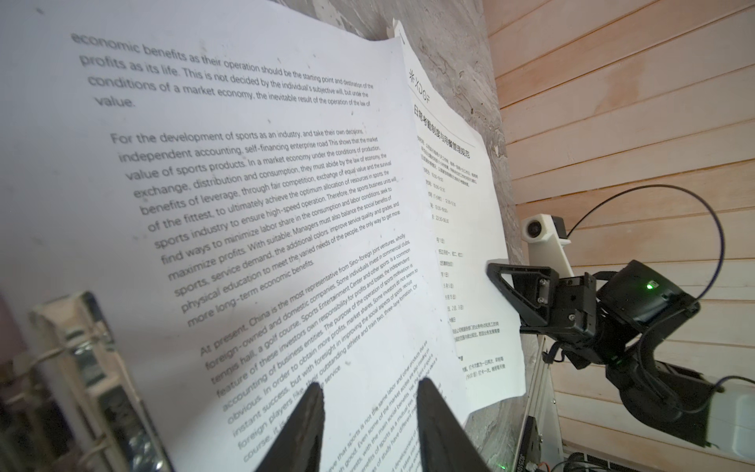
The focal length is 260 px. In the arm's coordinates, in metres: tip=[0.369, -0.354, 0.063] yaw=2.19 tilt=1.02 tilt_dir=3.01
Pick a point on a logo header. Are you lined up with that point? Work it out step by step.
Logo header: pixel (420, 87)
Going straight down, the gripper lands at: (298, 375)
Gap right in the picture ≈ 0.115 m
Gap up in the picture ≈ 0.214 m
Picture right, in the arm's axes = (cos(yaw), sin(yaw)) = (cos(2.19), sin(2.19)) = (-0.580, 0.814)
Picture up, in the arm's axes = (-sin(yaw), cos(yaw)) = (-0.814, -0.580)
Move = gap right × picture right + gap up × picture up = 0.115 × (-0.580, 0.814) + 0.214 × (-0.814, -0.580) = (-0.241, -0.031) m
Goal = tip + move = (0.369, -0.354) + (-0.241, -0.031) = (0.128, -0.385) m
Distance to move = √((-0.241)² + (-0.031)²) = 0.243 m
Lined up (within 0.02 m)? 0.243 ≥ 0.02, so no
